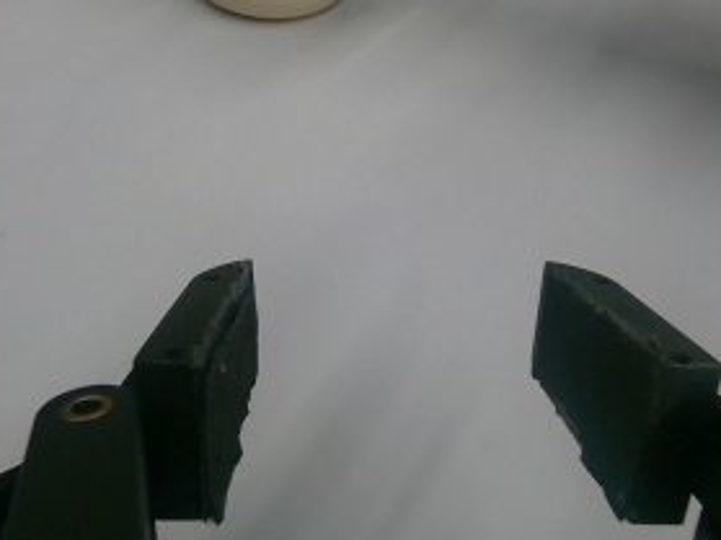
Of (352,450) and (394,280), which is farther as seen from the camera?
(394,280)

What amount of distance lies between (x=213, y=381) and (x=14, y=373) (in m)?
0.157

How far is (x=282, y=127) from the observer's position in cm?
27.9

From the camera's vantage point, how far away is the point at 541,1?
381 mm

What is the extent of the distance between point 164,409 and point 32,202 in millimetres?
205

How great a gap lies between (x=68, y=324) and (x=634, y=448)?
0.636ft

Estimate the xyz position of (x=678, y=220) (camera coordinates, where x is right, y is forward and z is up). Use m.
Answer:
(0.154, 0.274, 0.024)

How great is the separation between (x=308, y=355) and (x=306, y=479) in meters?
0.045

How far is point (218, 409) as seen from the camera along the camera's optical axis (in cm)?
7.6

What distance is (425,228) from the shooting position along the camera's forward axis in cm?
25.2

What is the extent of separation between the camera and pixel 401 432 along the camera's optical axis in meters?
0.196

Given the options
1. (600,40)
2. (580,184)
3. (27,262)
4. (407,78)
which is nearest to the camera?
(27,262)

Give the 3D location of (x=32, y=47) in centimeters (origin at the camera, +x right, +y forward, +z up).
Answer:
(-17.5, 29.3, 11.9)

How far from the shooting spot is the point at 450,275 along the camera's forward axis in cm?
23.8

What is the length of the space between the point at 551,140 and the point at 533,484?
0.182 metres

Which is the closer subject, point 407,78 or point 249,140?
point 249,140

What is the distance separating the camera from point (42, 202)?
235 millimetres

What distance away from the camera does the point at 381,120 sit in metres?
0.291

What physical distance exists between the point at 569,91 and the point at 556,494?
230mm

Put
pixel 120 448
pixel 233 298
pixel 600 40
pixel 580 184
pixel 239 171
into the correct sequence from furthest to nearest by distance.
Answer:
1. pixel 600 40
2. pixel 580 184
3. pixel 239 171
4. pixel 233 298
5. pixel 120 448

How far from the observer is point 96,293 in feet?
0.700

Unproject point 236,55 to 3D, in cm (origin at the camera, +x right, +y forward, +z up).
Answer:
(-6.9, 30.8, 11.9)

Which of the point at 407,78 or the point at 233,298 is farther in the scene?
the point at 407,78
